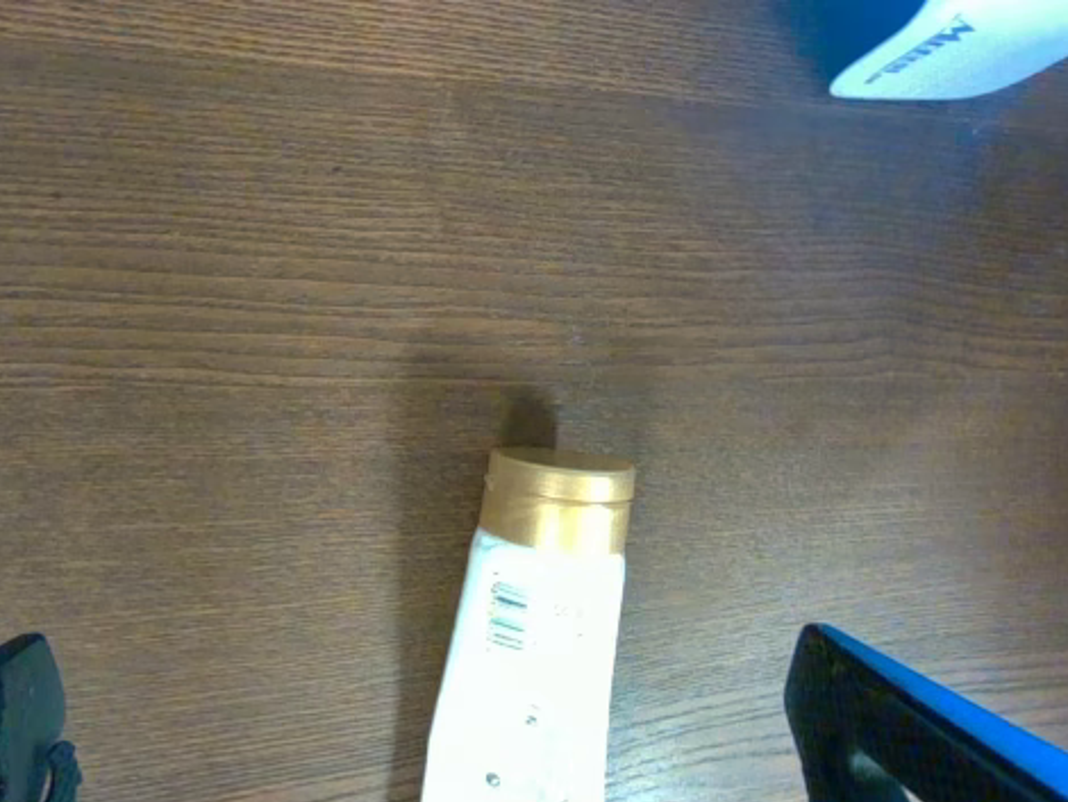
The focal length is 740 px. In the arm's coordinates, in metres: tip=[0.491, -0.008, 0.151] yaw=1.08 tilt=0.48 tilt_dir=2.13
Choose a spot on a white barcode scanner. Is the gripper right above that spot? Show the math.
White barcode scanner: pixel (969, 46)
Going straight down, the gripper lands at: (309, 488)
Error right in the picture ≈ 0.224 m
Error up in the picture ≈ 0.155 m
Picture right, in the arm's axes = (cos(yaw), sin(yaw)) = (cos(1.08), sin(1.08)) = (0.471, 0.882)
Picture up, in the arm's axes = (-sin(yaw), cos(yaw)) = (-0.882, 0.471)
Move = error right * picture right + error up * picture up = 0.224 * (0.471, 0.882) + 0.155 * (-0.882, 0.471) = (-0.031, 0.271) m
Target = tip + move = (0.491, -0.008) + (-0.031, 0.271) = (0.460, 0.263) m
Length of the move = sqrt((-0.031)^2 + 0.271^2) = 0.273 m
Lined up (within 0.02 m)? 0.273 >= 0.02, so no
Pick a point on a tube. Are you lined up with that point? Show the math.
Tube: pixel (521, 719)
Going straight down, the gripper lands at: (309, 488)
Error right in the picture ≈ 0.065 m
Error up in the picture ≈ -0.072 m
Picture right, in the arm's axes = (cos(yaw), sin(yaw)) = (cos(1.08), sin(1.08)) = (0.471, 0.882)
Picture up, in the arm's axes = (-sin(yaw), cos(yaw)) = (-0.882, 0.471)
Move = error right * picture right + error up * picture up = 0.065 * (0.471, 0.882) + (-0.072) * (-0.882, 0.471) = (0.094, 0.023) m
Target = tip + move = (0.491, -0.008) + (0.094, 0.023) = (0.585, 0.015) m
Length of the move = sqrt(0.094^2 + 0.023^2) = 0.097 m
Lined up (within 0.02 m)? 0.097 >= 0.02, so no
